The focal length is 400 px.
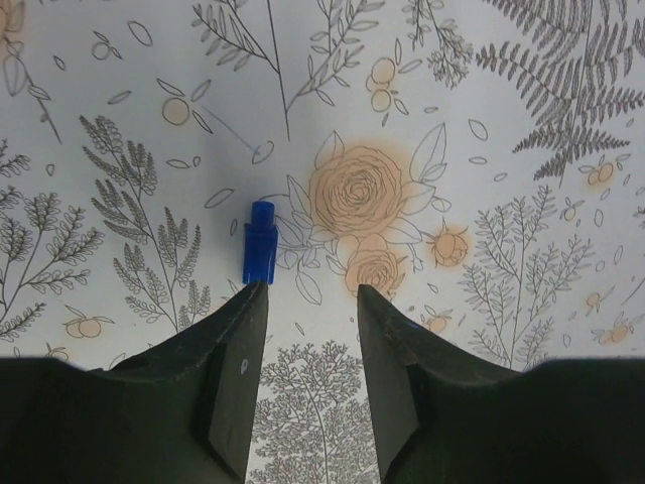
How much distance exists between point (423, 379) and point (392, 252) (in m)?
0.121

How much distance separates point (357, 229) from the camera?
6.85 inches

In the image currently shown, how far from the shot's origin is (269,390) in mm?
204

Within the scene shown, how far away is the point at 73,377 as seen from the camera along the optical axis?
0.125 feet

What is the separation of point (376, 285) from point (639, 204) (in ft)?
0.476

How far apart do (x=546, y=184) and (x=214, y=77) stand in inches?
6.10

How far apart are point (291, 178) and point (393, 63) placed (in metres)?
0.058

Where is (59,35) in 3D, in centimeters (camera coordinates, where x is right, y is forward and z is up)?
(-8.0, 12.2, 6.6)

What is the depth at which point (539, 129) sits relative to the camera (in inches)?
6.75

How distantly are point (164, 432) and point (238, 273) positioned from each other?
118 millimetres

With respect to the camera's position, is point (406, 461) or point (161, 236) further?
point (161, 236)

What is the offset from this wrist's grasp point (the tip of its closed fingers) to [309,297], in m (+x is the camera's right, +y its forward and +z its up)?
(-0.001, 0.035, -0.006)

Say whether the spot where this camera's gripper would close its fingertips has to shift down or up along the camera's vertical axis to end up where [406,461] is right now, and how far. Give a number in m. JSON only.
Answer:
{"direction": "down", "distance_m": 0.022}

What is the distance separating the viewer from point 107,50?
12.7 cm

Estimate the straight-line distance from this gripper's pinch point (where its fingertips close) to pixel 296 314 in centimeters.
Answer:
4.1

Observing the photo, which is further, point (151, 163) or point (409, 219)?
point (409, 219)

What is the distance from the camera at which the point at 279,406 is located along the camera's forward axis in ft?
0.690

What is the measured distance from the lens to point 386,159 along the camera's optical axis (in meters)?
0.163

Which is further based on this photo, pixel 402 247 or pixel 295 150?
pixel 402 247

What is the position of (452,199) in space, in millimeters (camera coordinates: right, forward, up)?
(62, 177, 21)

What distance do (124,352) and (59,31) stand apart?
0.416ft

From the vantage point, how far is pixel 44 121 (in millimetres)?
131

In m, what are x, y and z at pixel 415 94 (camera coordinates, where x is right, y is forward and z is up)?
(0.039, 0.154, 0.059)

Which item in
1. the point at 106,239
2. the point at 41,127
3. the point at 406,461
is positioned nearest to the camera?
the point at 406,461

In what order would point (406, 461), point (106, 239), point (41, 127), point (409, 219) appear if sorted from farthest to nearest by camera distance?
1. point (409, 219)
2. point (106, 239)
3. point (41, 127)
4. point (406, 461)

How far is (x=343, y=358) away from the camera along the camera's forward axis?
0.205 metres

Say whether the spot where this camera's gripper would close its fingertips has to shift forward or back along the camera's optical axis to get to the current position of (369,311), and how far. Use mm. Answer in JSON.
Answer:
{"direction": "back", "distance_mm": 33}
